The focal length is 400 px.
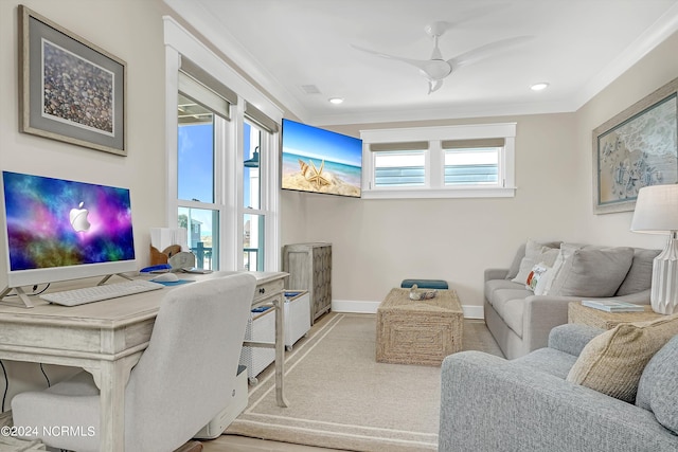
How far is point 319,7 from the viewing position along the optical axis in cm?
265

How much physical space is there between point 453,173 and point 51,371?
4.39 meters

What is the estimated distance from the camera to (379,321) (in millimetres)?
3207

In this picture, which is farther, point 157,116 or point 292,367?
point 292,367

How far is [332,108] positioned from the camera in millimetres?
4926

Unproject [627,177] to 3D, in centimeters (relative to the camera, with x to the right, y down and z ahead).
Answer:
(240, -40, 332)

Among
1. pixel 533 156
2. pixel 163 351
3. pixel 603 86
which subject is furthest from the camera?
pixel 533 156

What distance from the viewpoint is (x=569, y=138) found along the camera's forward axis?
4.64 metres

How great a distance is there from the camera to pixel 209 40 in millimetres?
2883

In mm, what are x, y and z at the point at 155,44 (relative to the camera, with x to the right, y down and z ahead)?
(-1076, -1061, 2342)

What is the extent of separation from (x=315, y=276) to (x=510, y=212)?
2443 millimetres

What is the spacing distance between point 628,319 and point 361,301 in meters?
3.34

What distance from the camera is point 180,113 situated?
8.98 feet

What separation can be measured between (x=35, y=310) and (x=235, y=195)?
221cm

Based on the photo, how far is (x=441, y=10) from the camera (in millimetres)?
2680

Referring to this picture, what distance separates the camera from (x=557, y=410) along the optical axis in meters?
1.06

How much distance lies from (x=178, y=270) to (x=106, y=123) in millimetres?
833

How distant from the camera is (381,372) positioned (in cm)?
298

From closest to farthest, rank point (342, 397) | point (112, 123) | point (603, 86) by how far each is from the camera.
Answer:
1. point (112, 123)
2. point (342, 397)
3. point (603, 86)

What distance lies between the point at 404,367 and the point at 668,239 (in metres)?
1.88

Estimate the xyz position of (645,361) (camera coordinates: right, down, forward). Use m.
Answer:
(0.88, 0.39, 1.14)

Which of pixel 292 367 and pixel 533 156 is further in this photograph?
pixel 533 156
